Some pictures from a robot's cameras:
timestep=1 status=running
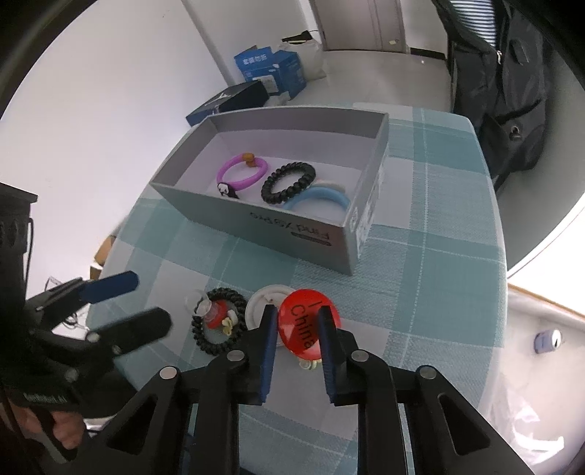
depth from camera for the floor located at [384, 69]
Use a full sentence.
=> The floor located at [384, 69] appears at a camera distance of 44.6 inches.
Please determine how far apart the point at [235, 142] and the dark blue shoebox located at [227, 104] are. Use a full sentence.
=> A straight line from the point at [235, 142] to the dark blue shoebox located at [227, 104] would be 31.5 inches long.
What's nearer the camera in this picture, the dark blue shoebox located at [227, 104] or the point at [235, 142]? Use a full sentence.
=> Between the dark blue shoebox located at [227, 104] and the point at [235, 142], the one that comes first in depth is the point at [235, 142].
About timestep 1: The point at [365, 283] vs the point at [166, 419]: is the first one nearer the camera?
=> No
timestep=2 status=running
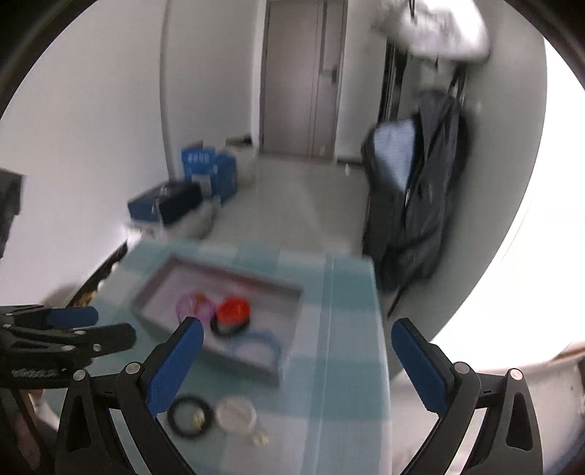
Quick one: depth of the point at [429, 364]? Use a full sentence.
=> Along the camera's viewing axis, the point at [429, 364] is 2.6 inches out.
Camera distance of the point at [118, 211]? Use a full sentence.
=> By my estimate, the point at [118, 211] is 33.0 inches from the camera.
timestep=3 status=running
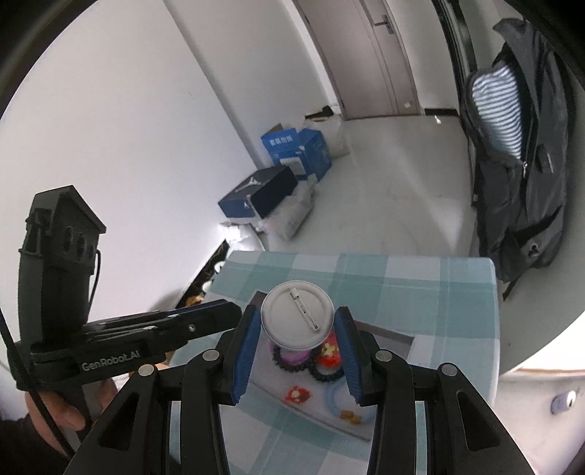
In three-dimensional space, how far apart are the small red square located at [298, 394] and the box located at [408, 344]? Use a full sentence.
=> Going straight from the small red square located at [298, 394] to the box located at [408, 344] covers 4.8 inches.
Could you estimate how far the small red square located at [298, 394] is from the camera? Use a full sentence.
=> By my estimate, the small red square located at [298, 394] is 7.9 inches from the camera.
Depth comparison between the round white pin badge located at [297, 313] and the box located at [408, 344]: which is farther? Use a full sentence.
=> When the round white pin badge located at [297, 313] and the box located at [408, 344] are compared by camera distance, the farther is the box.
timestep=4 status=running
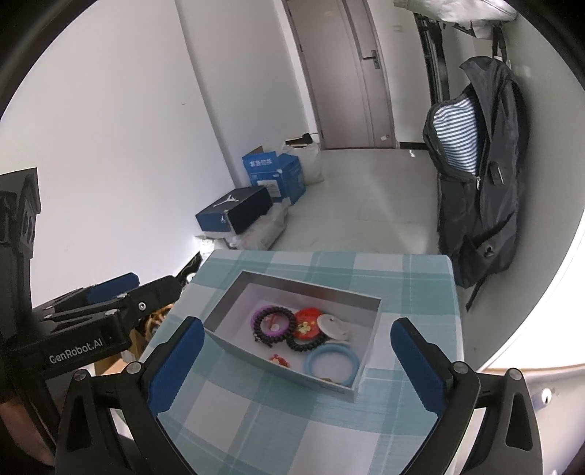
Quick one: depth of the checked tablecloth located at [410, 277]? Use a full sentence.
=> The estimated depth of the checked tablecloth located at [410, 277] from the camera is 11.4 inches.
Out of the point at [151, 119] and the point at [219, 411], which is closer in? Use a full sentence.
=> Out of the point at [151, 119] and the point at [219, 411], closest to the camera is the point at [219, 411].
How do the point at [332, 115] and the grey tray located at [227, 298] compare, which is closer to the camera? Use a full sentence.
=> The nearer to the camera, of the point at [332, 115] and the grey tray located at [227, 298], is the grey tray located at [227, 298].
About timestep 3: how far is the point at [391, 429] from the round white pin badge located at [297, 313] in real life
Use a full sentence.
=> The estimated distance from the point at [391, 429] to the round white pin badge located at [297, 313] is 3.3 inches.
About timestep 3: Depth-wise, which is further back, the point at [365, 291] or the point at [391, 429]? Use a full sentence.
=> Measured from the camera, the farther of the point at [365, 291] and the point at [391, 429] is the point at [365, 291].
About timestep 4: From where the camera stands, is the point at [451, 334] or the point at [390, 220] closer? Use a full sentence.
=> Looking at the point at [451, 334] and the point at [390, 220], what sits nearer the lens is the point at [451, 334].
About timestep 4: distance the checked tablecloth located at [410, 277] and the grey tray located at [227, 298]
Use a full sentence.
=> Measured point to point, the checked tablecloth located at [410, 277] and the grey tray located at [227, 298] are 9.7 inches apart.
